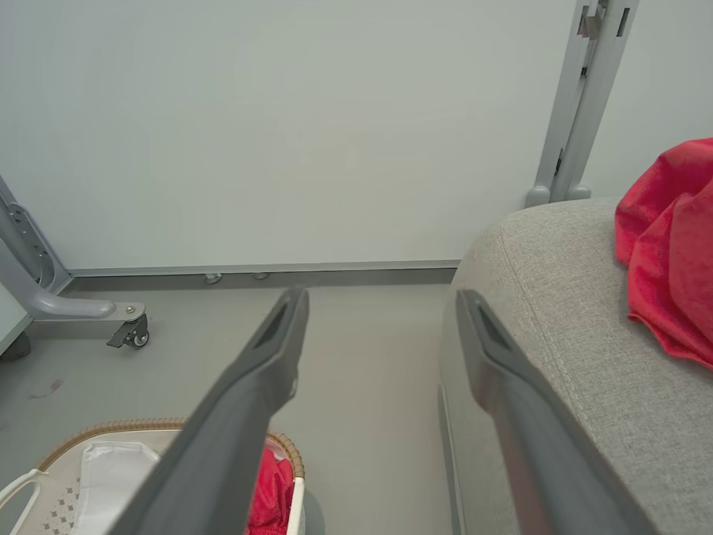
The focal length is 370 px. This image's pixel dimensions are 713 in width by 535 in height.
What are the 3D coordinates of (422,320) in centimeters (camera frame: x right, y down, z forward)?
(12.7, 10.3, 71.2)

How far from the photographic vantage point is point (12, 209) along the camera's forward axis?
687 mm

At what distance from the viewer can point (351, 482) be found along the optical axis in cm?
49.4

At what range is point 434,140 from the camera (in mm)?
593

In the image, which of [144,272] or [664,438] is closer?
[664,438]

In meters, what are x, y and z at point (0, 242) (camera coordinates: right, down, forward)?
(-0.587, -0.041, 0.606)

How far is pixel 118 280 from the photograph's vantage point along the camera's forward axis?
87.9 cm

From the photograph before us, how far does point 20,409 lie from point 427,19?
2.907 ft

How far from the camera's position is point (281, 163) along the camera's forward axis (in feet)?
2.055

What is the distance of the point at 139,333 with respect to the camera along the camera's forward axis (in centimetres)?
69.3

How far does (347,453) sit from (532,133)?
56.4 cm

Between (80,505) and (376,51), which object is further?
(376,51)

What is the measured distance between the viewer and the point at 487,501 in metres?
0.268

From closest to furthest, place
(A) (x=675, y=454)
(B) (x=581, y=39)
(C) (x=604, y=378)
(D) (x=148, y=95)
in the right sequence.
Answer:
(A) (x=675, y=454) → (C) (x=604, y=378) → (B) (x=581, y=39) → (D) (x=148, y=95)

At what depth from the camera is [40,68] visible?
544 millimetres

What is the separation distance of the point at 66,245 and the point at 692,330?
95.1 centimetres

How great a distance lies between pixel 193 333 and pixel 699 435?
74.2 centimetres

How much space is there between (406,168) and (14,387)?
0.796m

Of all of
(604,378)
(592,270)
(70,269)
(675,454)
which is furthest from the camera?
(70,269)

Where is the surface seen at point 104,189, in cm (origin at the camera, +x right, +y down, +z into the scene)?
(-45.0, -13.9, 66.6)

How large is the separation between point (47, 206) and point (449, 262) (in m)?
0.773

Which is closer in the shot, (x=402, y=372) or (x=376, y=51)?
(x=376, y=51)

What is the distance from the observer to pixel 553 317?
266 millimetres
